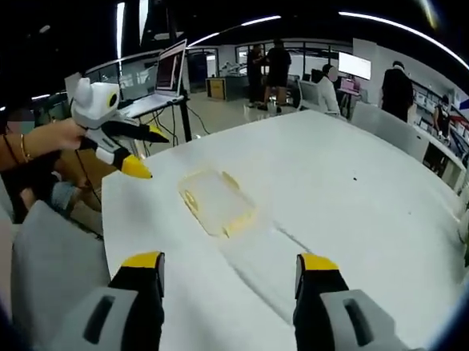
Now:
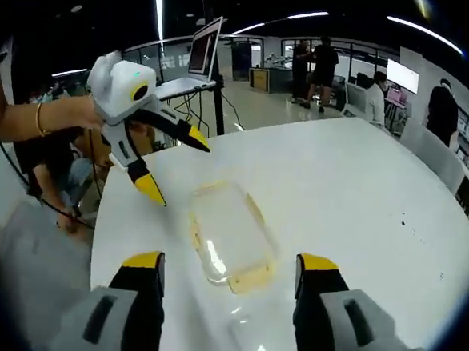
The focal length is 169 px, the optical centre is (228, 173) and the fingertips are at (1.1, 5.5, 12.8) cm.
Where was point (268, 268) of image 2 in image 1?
[249, 215]
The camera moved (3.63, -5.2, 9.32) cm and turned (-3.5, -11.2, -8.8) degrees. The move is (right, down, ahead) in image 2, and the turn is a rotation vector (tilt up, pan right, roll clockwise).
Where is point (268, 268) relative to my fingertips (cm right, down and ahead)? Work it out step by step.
Match in image 1: (249, 215)
Lens distortion: too large to triangulate
Depth by eye ≈ 19.5 cm
Right of the camera ≈ 5.3 cm
Down from the camera ≈ 12.6 cm
From the fingertips = (right, down, depth) - fingertips = (5.3, 12.6, 19.5) - (1.1, 5.5, 12.8) = (4.2, 7.1, 6.7) cm
Would the fingertips close on that exact spot? no
